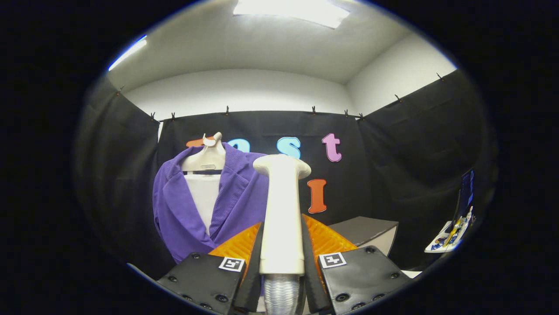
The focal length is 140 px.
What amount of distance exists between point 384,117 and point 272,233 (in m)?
1.635

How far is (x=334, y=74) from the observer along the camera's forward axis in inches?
85.05

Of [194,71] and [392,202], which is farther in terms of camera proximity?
[194,71]

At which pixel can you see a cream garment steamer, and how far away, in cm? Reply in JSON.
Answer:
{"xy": [281, 214], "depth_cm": 11.7}

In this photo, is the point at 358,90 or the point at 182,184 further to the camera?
the point at 358,90

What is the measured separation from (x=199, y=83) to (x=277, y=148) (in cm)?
192.2

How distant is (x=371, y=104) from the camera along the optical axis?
1.854 meters

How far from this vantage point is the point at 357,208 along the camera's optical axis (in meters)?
1.162

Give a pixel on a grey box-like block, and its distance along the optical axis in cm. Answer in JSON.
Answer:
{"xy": [371, 234], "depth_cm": 49.7}

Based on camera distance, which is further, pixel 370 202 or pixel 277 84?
pixel 277 84

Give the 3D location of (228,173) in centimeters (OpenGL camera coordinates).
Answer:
(-15.1, -3.3, -37.6)

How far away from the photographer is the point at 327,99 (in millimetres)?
2169

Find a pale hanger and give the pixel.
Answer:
[205, 159]

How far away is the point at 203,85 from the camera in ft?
5.449

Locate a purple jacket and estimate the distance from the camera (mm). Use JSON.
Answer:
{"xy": [236, 205], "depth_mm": 351}

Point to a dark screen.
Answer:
(465, 193)

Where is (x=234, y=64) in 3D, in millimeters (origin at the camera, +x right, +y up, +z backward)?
(-848, 1979, -1828)

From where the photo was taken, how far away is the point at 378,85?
1611 millimetres

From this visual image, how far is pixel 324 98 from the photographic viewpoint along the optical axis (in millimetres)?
2150

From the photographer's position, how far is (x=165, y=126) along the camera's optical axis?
3.402ft

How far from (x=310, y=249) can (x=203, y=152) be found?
44.6cm

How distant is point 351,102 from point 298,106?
1.230m

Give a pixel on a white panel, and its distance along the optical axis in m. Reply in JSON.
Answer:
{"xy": [203, 197], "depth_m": 0.352}
